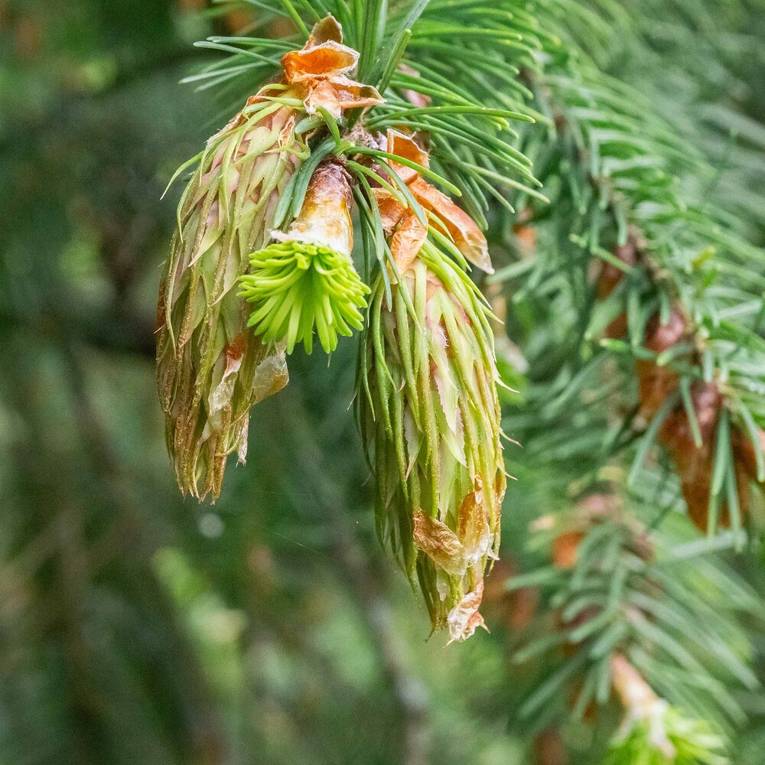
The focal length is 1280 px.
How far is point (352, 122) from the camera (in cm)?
13.9
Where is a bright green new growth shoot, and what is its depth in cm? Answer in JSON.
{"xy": [310, 271], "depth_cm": 12.3}
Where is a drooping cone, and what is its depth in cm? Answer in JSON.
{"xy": [222, 250], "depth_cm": 12.8}
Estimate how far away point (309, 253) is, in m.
0.121
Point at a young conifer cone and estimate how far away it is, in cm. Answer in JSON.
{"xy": [434, 402], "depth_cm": 13.2}
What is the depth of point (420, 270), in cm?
13.3
